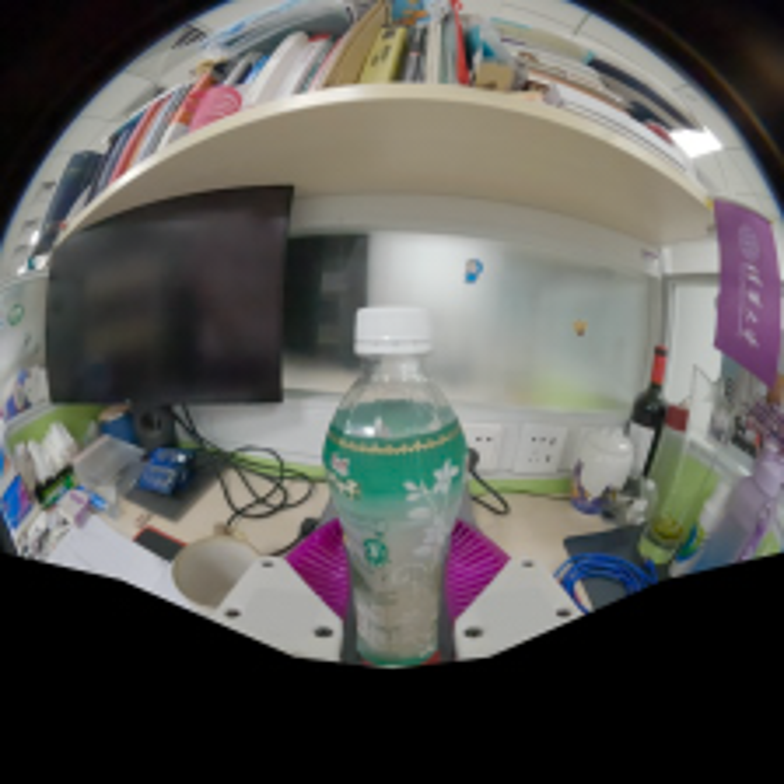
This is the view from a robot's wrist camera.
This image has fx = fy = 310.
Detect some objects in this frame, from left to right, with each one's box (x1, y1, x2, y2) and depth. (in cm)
1. beige cup: [172, 536, 259, 616], 20.0 cm
2. black cable: [172, 406, 318, 553], 47.3 cm
3. white ceramic jar: [570, 427, 634, 514], 35.0 cm
4. dark wine bottle: [630, 346, 668, 476], 36.0 cm

